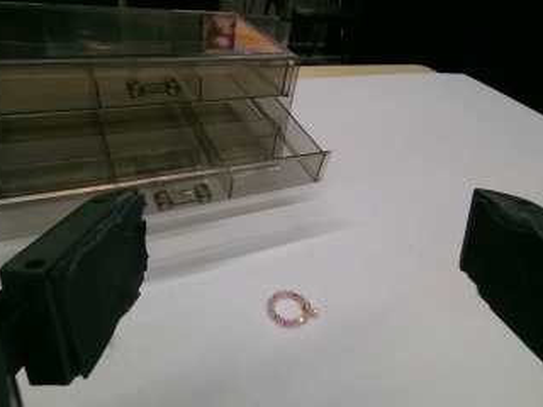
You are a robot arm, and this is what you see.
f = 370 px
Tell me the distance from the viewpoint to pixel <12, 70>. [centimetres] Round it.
approx. 22 centimetres
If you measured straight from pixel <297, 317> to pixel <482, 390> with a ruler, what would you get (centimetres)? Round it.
approx. 12 centimetres
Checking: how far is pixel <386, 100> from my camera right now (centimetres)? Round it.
approx. 52 centimetres
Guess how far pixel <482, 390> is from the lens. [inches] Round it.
approx. 8 inches
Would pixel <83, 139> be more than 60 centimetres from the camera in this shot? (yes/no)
no
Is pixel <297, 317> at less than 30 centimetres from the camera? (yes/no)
yes
